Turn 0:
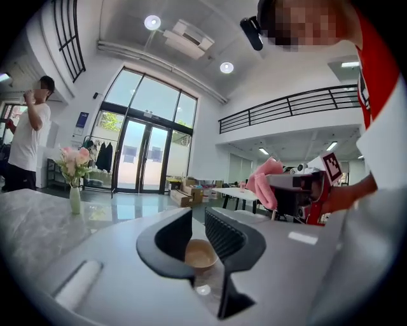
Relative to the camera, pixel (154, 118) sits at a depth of 300 centimeters.
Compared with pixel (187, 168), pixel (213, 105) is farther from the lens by 65 centimeters.
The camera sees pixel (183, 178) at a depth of 346 centimeters.
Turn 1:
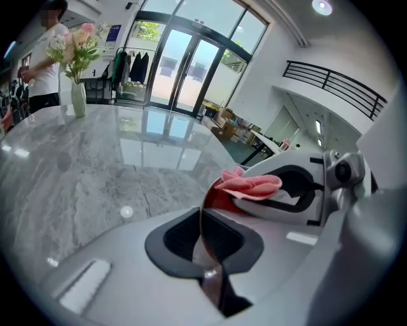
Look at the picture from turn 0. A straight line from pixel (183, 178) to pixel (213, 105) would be 380 centimeters long.
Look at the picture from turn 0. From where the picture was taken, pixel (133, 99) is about 256 centimeters away.
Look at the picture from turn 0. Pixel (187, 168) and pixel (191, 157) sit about 47 centimeters from each other.
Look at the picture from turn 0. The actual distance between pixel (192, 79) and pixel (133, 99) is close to 245 centimeters.
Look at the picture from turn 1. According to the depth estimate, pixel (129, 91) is 200 centimeters from the camera.
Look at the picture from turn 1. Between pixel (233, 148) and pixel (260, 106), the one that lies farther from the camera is pixel (260, 106).
